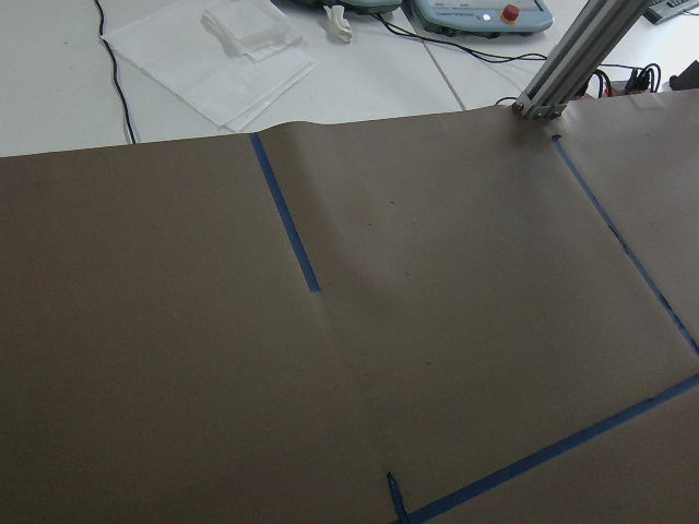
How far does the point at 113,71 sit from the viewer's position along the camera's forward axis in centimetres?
65.6

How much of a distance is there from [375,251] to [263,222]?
114 millimetres

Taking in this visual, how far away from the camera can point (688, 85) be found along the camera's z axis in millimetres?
1014

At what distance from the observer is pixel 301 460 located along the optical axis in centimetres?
39.6

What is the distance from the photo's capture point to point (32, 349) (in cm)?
37.9

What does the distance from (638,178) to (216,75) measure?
596mm

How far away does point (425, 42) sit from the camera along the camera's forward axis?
0.88m

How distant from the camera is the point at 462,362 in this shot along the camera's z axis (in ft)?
1.57

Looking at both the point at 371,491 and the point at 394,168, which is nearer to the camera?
the point at 371,491

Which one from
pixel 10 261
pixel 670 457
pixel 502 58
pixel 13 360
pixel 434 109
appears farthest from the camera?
pixel 502 58

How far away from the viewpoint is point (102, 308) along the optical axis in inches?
16.09

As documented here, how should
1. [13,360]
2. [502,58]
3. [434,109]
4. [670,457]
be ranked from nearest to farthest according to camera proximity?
[13,360], [670,457], [434,109], [502,58]

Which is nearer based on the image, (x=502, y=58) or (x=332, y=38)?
(x=332, y=38)

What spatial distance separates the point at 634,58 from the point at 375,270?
0.91 m

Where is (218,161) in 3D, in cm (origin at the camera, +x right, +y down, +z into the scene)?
(-13.1, -10.4, 50.9)

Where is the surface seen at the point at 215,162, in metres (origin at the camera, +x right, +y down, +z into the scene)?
(-0.134, -0.103, 0.508)

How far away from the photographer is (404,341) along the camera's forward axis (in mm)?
472

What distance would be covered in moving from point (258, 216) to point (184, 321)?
12.7 centimetres

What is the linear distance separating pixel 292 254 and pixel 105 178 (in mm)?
184

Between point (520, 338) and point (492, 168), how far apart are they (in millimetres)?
220

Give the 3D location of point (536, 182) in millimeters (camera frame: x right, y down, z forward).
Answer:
(231, -102, 629)

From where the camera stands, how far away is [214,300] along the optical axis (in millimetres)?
438
